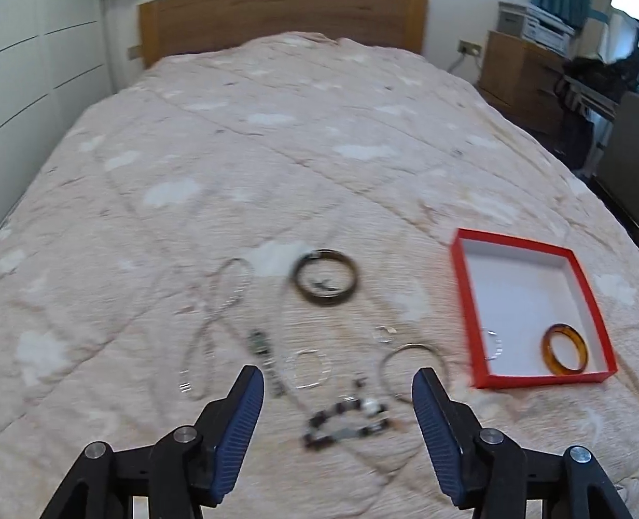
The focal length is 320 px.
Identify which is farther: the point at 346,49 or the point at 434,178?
the point at 346,49

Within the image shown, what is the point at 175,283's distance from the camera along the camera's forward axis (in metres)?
0.353

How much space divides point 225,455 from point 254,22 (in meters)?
1.833

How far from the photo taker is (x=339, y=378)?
28.4 centimetres

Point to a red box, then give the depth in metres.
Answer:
(466, 311), 0.324 metres

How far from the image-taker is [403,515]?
19.2 centimetres

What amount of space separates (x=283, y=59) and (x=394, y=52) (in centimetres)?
51.0

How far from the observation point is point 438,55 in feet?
5.076

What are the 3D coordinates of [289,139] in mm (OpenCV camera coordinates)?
(-65, -250, 633)

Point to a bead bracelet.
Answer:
[346,420]

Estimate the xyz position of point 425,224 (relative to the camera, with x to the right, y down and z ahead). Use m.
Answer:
(0.150, -0.051, 0.436)

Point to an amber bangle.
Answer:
(544, 353)

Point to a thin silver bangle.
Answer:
(388,368)

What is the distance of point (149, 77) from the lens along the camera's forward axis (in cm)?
110.9

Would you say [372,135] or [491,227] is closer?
[491,227]

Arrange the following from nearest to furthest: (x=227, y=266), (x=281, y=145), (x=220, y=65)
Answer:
1. (x=227, y=266)
2. (x=281, y=145)
3. (x=220, y=65)

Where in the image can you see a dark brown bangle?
(300, 280)

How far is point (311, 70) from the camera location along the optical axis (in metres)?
1.039

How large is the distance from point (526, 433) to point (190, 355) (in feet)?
1.131

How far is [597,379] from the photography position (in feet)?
0.804

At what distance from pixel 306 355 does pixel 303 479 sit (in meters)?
0.119

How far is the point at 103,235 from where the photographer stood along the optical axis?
419mm
